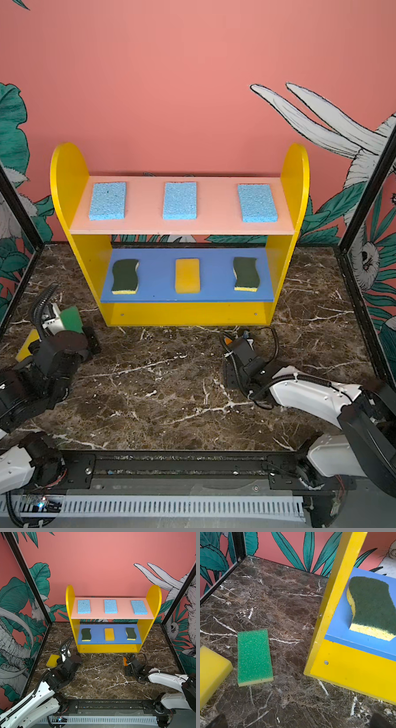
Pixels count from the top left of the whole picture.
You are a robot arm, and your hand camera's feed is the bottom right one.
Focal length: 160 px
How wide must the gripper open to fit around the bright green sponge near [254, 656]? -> Probably around 6.7 centimeters.
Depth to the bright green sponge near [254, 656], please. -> Depth: 34.0 centimeters.
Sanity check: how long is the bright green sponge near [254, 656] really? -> Estimated 11.5 centimeters.
